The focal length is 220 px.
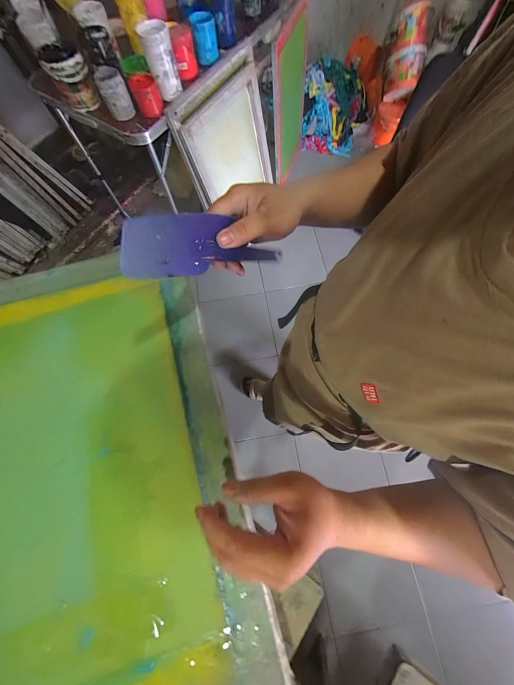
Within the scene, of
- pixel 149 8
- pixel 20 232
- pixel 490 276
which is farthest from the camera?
pixel 20 232

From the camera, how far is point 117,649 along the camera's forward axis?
203 mm

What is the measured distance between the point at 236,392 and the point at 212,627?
97.8 cm

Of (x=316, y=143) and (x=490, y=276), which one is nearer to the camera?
(x=490, y=276)

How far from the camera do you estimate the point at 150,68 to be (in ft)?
2.45

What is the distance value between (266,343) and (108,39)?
125.3 centimetres

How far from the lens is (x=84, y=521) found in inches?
9.16

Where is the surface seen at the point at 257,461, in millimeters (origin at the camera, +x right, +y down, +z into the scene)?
(1, 555, 1034)

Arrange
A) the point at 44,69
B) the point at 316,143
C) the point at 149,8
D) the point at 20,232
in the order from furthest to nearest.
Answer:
the point at 316,143 > the point at 20,232 > the point at 149,8 > the point at 44,69

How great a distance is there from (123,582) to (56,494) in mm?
115

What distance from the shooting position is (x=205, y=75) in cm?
87.4

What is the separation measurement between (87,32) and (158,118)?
0.31 m

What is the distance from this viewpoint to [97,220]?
1.36 metres

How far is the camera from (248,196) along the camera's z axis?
20.5 centimetres

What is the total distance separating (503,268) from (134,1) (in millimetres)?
1463

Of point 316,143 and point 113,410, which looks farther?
point 316,143

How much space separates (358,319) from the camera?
0.764ft

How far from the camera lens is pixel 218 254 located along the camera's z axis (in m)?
0.22

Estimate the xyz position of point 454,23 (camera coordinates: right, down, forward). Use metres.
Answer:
(1.160, -1.874, 1.306)

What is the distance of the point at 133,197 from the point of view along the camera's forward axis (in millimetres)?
1471

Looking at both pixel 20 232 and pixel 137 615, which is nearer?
pixel 137 615

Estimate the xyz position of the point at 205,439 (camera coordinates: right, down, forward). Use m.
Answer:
(-0.058, 0.110, 0.252)

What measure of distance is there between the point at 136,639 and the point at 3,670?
125 millimetres
